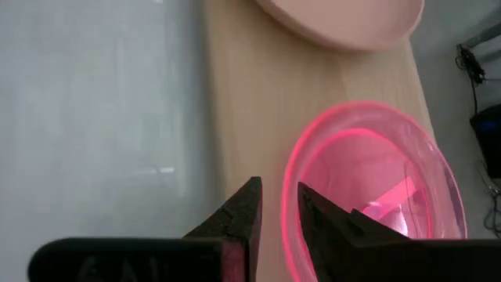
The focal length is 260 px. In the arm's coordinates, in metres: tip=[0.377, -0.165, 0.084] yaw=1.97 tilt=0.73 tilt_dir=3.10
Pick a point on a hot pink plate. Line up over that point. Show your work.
Hot pink plate: at (376, 189)
Spot straight below the gripper: (223, 199)
Offset right in the image ≈ 0.097 m
Offset up in the image ≈ 0.007 m
Image right, in the arm's axes = (cos(yaw), sin(yaw)) = (cos(1.97), sin(1.97)) = (-0.389, 0.921)
Image up, in the arm's axes = (-sin(yaw), cos(yaw)) = (-0.921, -0.389)
Move = offset right · image right + offset up · image up = 0.097 · (-0.389, 0.921) + 0.007 · (-0.921, -0.389) = (-0.044, 0.087) m
Goal = tip + move = (0.377, -0.165) + (-0.044, 0.087) = (0.333, -0.078) m
Distance to move = √((-0.044)² + 0.087²) = 0.097 m
Lined up before moving (within 0.02 m)? 0.097 ≥ 0.02, so no
